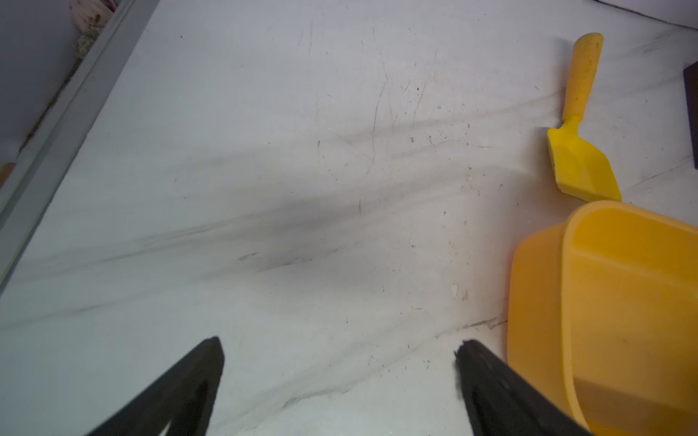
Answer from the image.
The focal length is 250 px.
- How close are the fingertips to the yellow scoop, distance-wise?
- That's about 30.4 cm.
